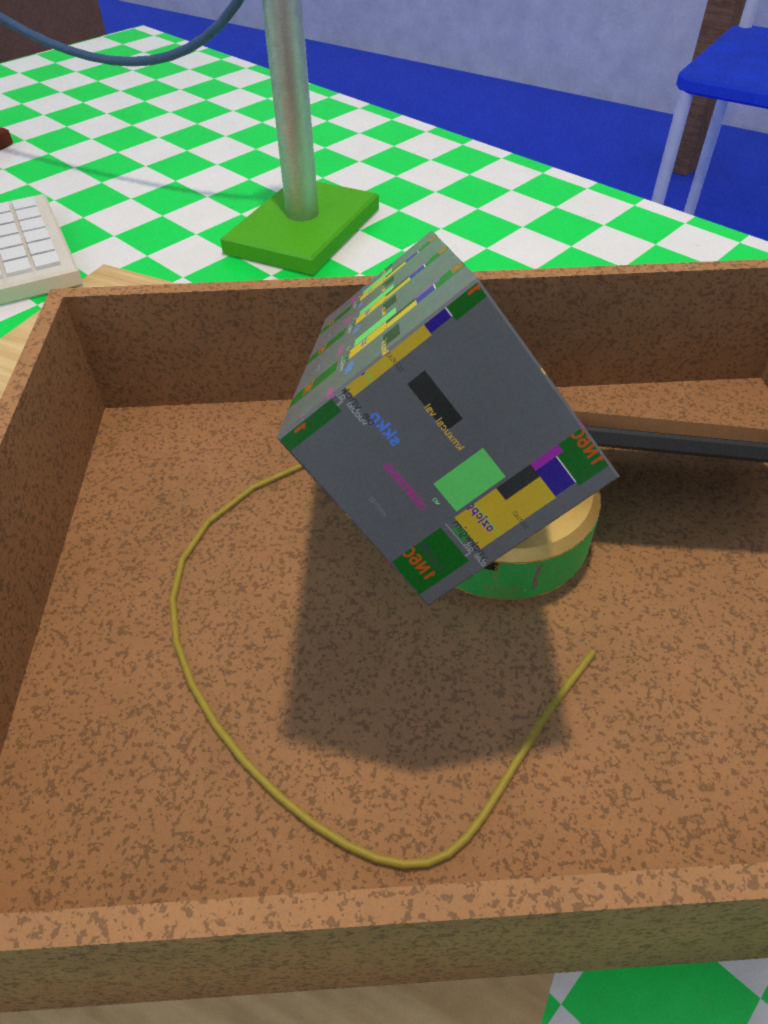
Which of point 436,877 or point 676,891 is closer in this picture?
point 676,891

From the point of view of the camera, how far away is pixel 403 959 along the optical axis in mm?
210

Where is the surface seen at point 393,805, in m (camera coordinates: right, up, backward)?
(0.003, -0.107, -0.271)

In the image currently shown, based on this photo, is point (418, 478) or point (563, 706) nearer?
point (418, 478)

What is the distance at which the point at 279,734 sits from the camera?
29.0 centimetres

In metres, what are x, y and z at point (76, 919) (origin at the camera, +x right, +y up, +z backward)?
(-0.076, -0.100, -0.182)

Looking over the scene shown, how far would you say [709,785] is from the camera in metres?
0.274

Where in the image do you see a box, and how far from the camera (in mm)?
[437,423], 202 mm

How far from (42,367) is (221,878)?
9.27 inches

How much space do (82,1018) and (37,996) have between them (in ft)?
0.072

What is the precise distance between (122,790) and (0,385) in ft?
0.920

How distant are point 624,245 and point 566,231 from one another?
4.5 centimetres

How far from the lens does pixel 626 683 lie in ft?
0.994

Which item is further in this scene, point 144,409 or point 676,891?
point 144,409

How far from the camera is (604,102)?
2629mm

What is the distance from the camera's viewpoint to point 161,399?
42.2 centimetres

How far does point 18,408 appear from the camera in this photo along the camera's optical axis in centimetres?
31.6

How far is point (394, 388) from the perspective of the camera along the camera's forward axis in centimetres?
19.8
